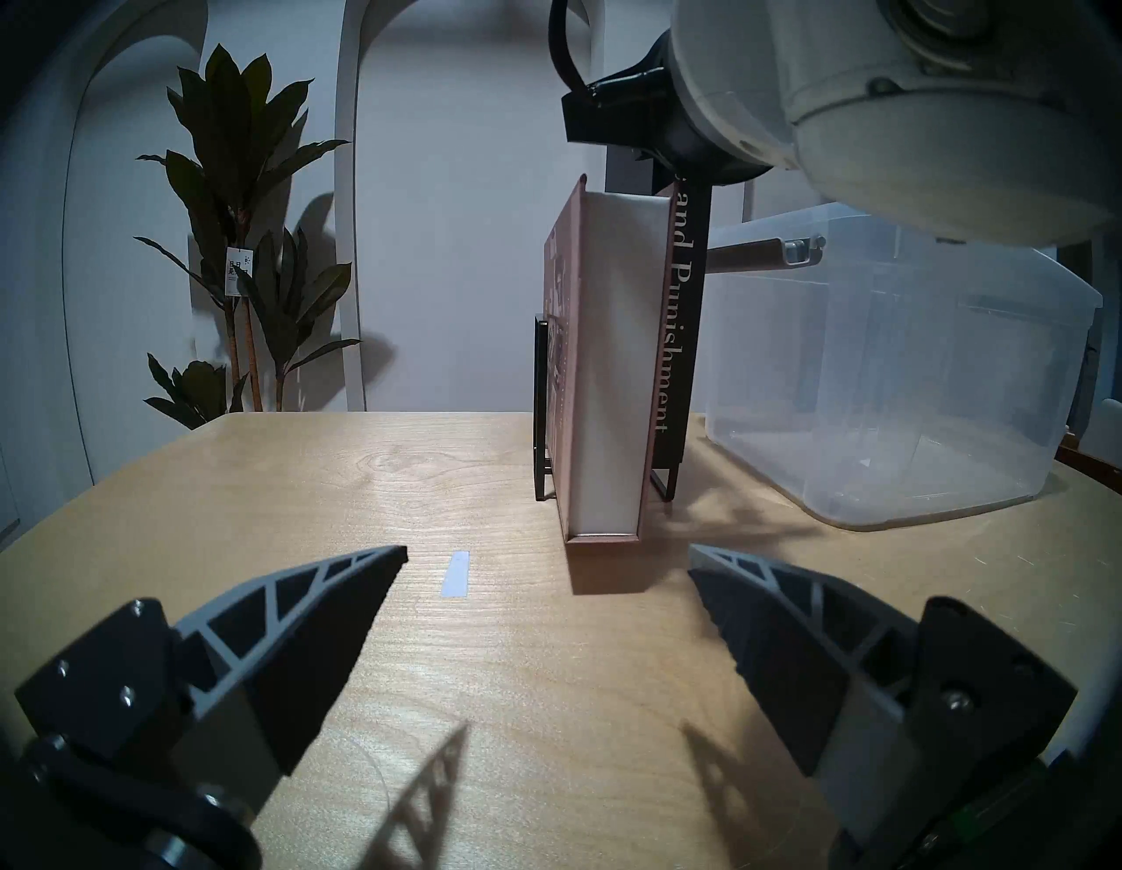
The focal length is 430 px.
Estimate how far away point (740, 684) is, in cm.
17.2
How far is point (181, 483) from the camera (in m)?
0.333
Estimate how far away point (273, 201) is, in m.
1.119
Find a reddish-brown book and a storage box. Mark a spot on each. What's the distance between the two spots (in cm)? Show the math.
Reddish-brown book: pixel (609, 240), depth ≈ 17.7 cm
Storage box: pixel (894, 379), depth ≈ 25.3 cm
Offset across the image ≈ 20.5 cm
Depth offset = 25.3 − 17.7 = 7.6 cm
Straight-line distance = √(offset across the image² + depth offset²) = √(20.5² + 7.6²) = 21.9 cm
